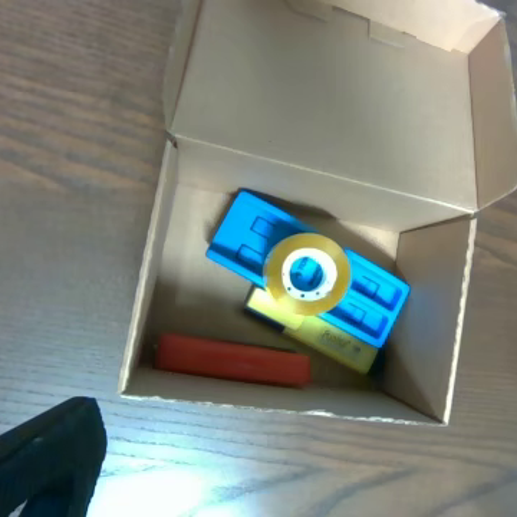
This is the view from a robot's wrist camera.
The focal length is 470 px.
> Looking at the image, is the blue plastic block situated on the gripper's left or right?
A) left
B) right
A
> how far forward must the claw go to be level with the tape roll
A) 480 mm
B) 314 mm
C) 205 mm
C
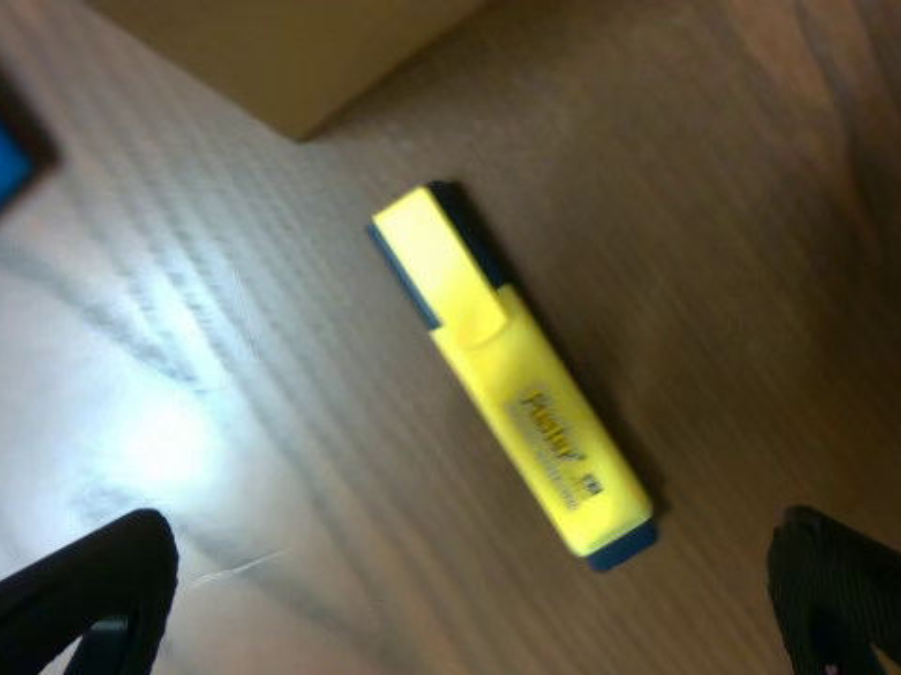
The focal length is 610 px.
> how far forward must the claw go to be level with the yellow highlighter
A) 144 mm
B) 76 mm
B
